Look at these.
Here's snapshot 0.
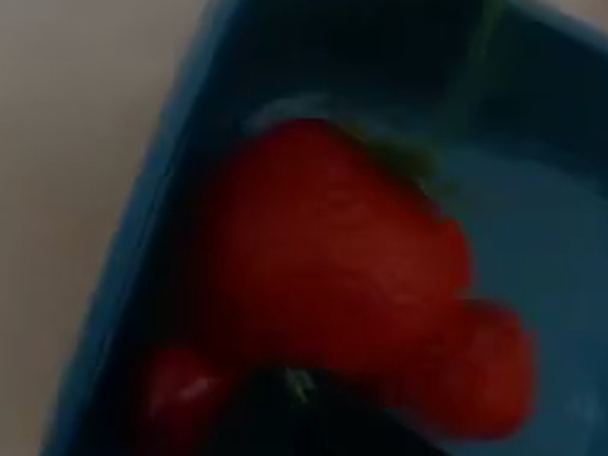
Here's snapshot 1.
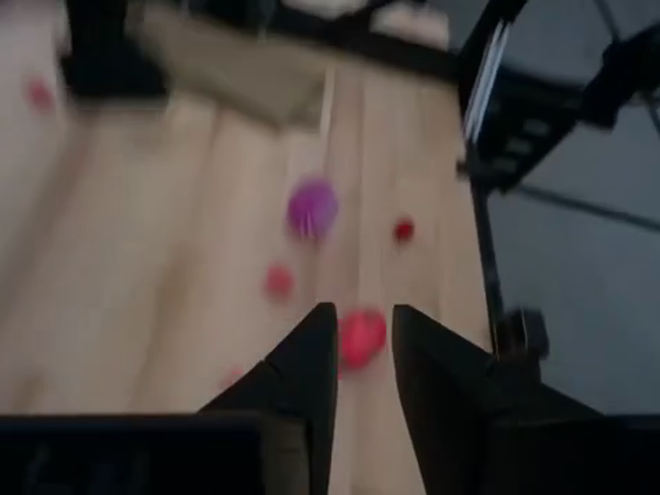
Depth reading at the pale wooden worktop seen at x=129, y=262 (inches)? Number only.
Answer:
16.2
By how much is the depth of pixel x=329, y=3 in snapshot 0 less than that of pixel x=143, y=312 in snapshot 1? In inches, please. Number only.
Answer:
10.8
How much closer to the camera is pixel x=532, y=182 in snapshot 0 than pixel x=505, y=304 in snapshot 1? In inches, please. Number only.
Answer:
14.3
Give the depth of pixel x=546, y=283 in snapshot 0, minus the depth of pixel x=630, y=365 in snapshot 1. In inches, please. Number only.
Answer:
-61.5
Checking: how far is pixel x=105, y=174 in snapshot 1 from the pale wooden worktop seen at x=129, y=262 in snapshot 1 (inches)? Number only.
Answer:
4.3
